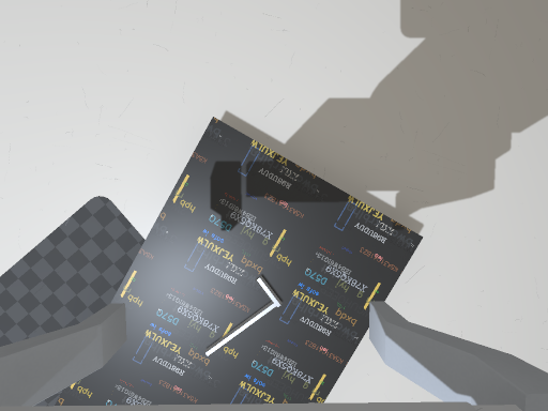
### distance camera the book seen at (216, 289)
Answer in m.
Maybe 0.230 m.

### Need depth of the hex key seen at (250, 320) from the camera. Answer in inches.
About 9.0 in from the camera.

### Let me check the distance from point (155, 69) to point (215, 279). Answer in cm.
approx 15.4 cm

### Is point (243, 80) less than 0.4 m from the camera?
Yes.

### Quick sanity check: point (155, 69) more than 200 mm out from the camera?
Yes.

